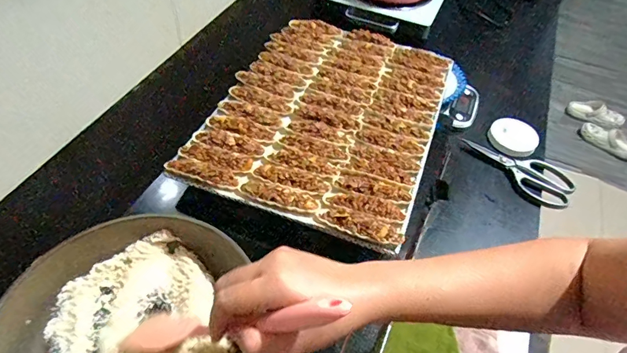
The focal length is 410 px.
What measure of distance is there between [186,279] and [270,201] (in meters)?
0.135

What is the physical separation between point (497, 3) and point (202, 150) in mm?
1131

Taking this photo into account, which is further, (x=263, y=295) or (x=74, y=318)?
(x=74, y=318)

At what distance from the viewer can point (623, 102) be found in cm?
226.3

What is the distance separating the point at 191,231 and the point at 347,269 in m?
0.202

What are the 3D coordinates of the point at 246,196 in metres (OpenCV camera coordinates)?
(-0.085, 0.025, 0.523)

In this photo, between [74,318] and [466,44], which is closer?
[74,318]

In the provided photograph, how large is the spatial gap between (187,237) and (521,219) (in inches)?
21.26

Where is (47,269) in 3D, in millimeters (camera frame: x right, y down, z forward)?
(-272, 95, 422)

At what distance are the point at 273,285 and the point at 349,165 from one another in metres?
0.300

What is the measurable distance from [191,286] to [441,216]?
1.345 ft

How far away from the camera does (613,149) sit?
1982 millimetres

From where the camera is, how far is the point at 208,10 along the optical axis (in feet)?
4.243

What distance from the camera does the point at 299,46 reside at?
753 mm

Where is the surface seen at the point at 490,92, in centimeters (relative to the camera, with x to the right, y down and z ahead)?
(68.4, -32.2, 159.1)

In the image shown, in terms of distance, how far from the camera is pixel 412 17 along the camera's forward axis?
1008 mm

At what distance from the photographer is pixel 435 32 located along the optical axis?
4.704 ft

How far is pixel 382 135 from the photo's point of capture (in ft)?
2.001

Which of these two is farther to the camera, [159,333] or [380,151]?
[380,151]

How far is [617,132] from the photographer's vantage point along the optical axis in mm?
2010

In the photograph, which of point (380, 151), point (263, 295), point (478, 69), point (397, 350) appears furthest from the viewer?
point (478, 69)

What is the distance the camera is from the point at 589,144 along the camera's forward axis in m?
1.994

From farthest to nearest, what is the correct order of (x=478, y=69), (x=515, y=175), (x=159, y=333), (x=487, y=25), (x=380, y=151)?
(x=478, y=69)
(x=487, y=25)
(x=515, y=175)
(x=380, y=151)
(x=159, y=333)
